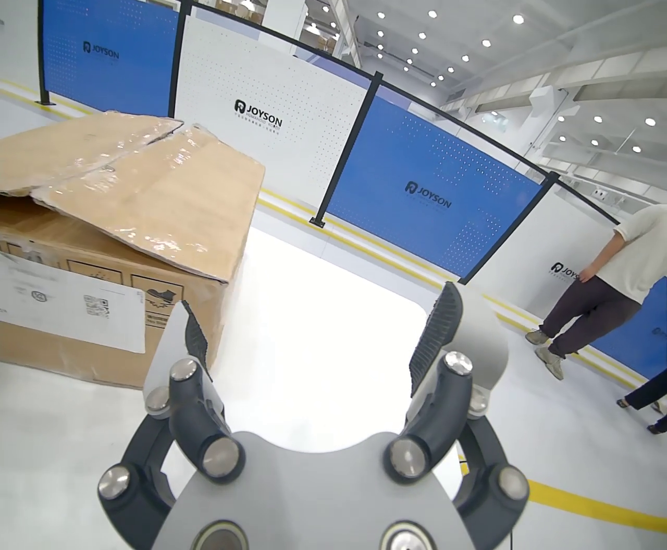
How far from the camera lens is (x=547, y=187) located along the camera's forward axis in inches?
73.70

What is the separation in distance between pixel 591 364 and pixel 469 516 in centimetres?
333.7

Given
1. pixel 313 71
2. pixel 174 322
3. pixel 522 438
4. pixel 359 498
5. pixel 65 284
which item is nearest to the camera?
pixel 359 498

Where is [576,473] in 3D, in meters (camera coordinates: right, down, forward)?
(1.215, 1.007, 1.153)

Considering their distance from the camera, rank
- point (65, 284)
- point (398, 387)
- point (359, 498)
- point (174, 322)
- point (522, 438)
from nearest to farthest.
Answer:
point (359, 498) → point (174, 322) → point (65, 284) → point (398, 387) → point (522, 438)

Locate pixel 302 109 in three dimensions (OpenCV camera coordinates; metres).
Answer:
(-0.241, -1.268, 1.927)

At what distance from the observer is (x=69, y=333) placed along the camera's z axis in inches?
7.44

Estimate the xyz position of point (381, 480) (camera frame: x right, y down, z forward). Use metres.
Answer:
(0.010, 0.046, 0.054)

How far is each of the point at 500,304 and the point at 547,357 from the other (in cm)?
59.9

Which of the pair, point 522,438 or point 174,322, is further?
point 522,438

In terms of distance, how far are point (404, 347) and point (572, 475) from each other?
152.6cm

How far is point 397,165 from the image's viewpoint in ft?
6.510

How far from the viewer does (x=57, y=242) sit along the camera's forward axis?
148 mm

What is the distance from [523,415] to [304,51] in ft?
9.238

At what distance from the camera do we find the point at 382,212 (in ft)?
7.195

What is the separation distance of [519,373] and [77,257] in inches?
86.51

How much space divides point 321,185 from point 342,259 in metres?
0.772

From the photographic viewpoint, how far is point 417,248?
2294mm

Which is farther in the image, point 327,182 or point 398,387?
point 327,182

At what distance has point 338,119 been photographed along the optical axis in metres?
1.928

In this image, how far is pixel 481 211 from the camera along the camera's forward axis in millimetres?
2040

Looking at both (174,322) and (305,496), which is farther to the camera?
(174,322)

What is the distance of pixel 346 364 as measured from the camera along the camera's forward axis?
0.371 m
